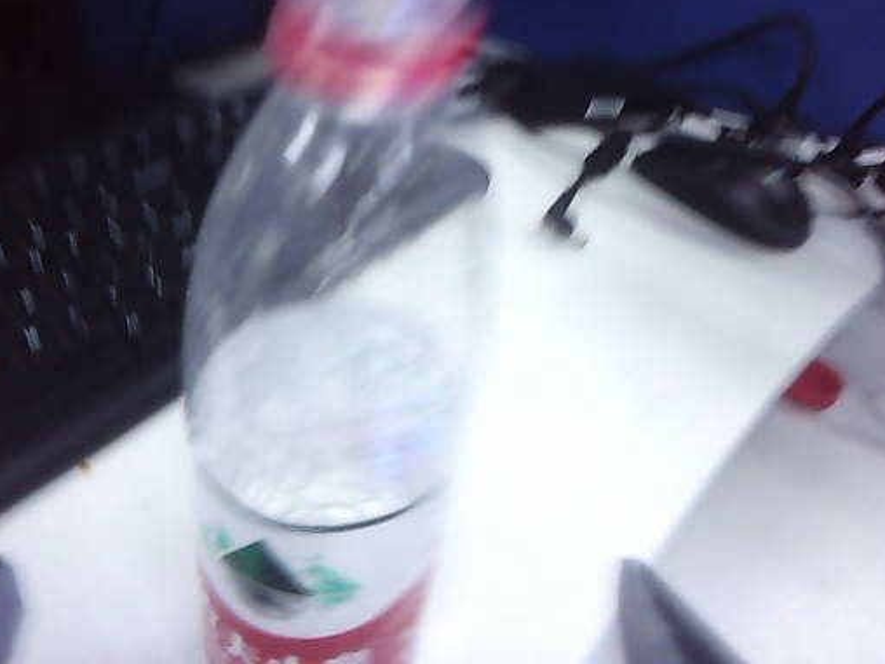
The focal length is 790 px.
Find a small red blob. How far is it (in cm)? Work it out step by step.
Pixel: (814, 386)
Edges: (801, 408), (834, 367)
Size in pixels = √((834 - 801)² + (408 - 367)²) = 53 px
True size ≈ 3.2 cm
Distance = focal length · true size / size in pixels = 790 · 3.2 / 53 = 47.7 cm
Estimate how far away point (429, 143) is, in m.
0.129
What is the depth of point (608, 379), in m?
0.364
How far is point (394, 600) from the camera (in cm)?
18.2
